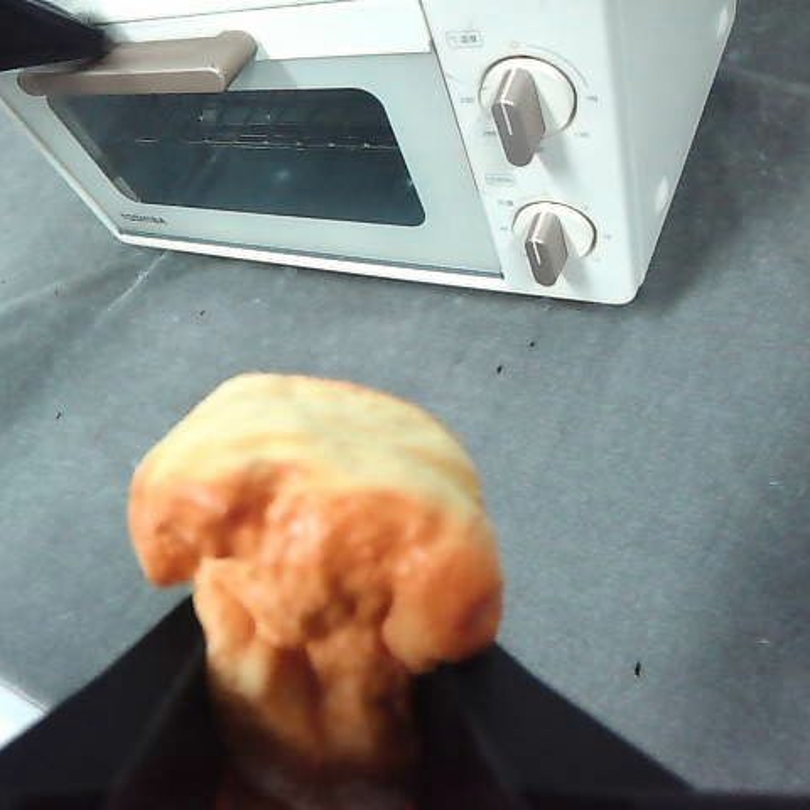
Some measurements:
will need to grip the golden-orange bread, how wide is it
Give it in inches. approx. 1.4 in
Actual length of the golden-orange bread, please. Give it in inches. approx. 2.0 in
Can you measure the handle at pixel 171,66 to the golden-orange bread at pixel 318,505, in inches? approx. 11.6 in
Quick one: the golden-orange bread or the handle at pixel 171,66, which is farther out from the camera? the handle
